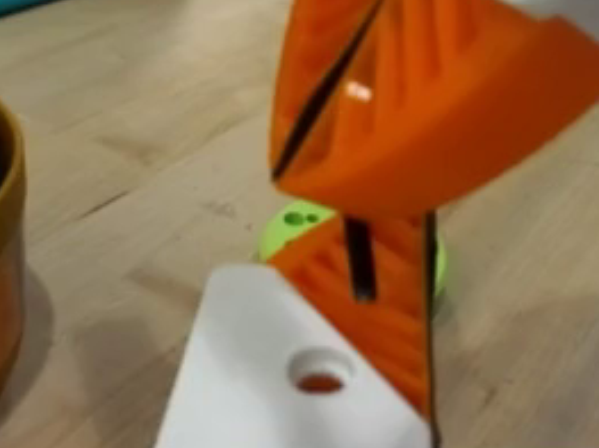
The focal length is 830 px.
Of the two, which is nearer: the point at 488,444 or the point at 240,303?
the point at 240,303

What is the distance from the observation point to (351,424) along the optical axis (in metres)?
0.11

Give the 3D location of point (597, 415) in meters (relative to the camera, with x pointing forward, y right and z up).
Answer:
(0.343, 0.126, -0.081)

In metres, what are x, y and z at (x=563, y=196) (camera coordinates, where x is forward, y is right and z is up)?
(0.458, 0.151, 0.015)

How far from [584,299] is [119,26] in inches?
13.95

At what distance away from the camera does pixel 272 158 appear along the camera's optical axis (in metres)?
0.15

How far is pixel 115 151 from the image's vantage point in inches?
18.25

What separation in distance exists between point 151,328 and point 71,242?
0.220ft

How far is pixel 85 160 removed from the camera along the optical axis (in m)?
0.46

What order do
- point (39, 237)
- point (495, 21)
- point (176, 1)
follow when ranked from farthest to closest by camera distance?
point (176, 1) > point (39, 237) > point (495, 21)

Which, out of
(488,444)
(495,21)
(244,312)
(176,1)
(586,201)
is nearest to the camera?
(495,21)

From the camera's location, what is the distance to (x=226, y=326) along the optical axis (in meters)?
0.13

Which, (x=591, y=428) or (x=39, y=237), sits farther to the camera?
(x=39, y=237)

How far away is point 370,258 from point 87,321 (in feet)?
0.82

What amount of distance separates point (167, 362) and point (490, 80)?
0.27 metres

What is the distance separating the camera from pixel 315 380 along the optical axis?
0.414ft

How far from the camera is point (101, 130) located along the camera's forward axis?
1.567 feet

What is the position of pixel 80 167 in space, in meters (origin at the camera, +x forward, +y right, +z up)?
(0.451, -0.111, 0.030)

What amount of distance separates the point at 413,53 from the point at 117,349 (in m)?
0.27

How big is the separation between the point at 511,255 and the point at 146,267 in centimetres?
17.8

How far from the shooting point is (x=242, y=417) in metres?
0.11

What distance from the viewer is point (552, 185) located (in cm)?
46.6
